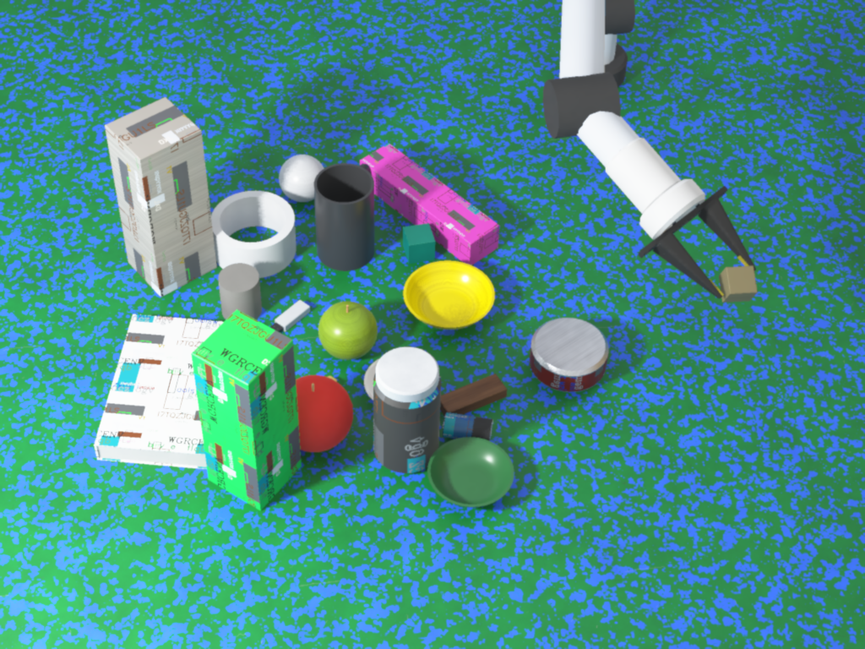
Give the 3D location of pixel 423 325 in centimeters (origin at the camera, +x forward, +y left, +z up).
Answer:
(177.9, 1.0, -0.1)

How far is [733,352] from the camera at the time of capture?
1.762 meters

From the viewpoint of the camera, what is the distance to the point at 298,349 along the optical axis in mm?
1751

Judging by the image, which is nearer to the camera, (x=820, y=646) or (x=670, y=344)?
(x=820, y=646)

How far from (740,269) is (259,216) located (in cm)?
57.4

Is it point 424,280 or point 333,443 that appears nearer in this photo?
point 333,443

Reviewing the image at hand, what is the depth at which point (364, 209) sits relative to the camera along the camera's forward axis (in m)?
1.772

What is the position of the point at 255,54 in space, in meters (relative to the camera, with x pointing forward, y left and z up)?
(2.097, 0.236, 0.360)

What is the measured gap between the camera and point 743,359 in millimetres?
1756

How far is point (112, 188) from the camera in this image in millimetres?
1917

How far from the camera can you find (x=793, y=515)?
1.615m

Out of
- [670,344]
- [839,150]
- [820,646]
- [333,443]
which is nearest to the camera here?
[820,646]

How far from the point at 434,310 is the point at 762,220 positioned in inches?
16.85

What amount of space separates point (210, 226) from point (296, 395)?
31.2cm

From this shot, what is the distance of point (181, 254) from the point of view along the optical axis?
1776 mm

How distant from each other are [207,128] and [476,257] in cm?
40.7

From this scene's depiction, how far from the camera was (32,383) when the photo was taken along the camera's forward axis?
1.709m
